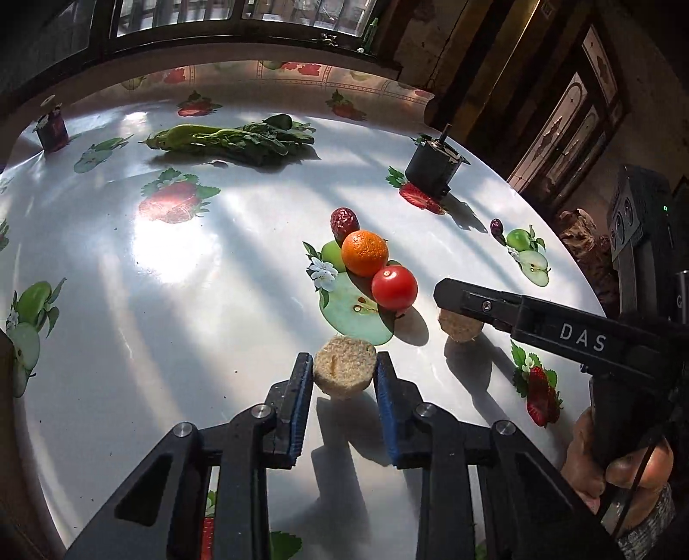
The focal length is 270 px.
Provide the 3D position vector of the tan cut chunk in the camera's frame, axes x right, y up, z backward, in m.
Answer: (0.000, -0.032, -0.106)
